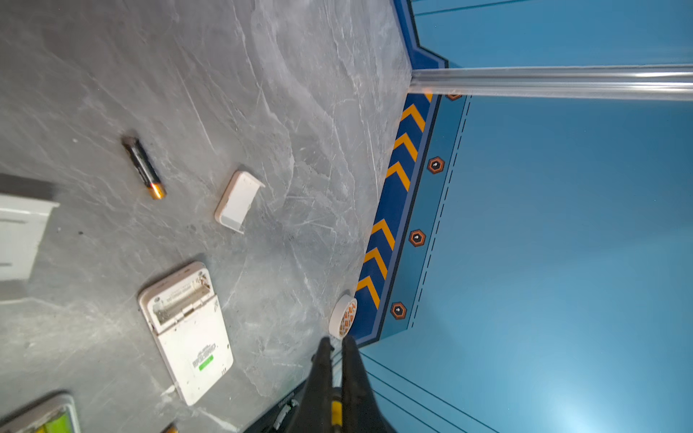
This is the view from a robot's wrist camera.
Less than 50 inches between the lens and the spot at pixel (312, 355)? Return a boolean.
true
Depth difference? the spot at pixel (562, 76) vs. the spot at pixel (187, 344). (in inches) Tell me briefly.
About 12.5 inches further away.
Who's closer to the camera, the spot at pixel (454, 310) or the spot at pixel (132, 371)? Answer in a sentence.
It's the spot at pixel (132, 371).
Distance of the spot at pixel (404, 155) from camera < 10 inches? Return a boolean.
false
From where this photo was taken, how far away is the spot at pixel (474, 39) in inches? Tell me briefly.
About 21.3 inches.
